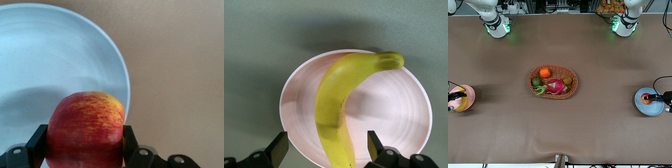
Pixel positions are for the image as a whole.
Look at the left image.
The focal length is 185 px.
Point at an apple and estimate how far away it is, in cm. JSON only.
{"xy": [85, 135], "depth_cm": 12.3}
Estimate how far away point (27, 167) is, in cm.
9.1
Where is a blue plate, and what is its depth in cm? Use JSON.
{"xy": [0, 64], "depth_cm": 16.4}
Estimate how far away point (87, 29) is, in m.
0.18
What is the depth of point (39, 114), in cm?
19.4
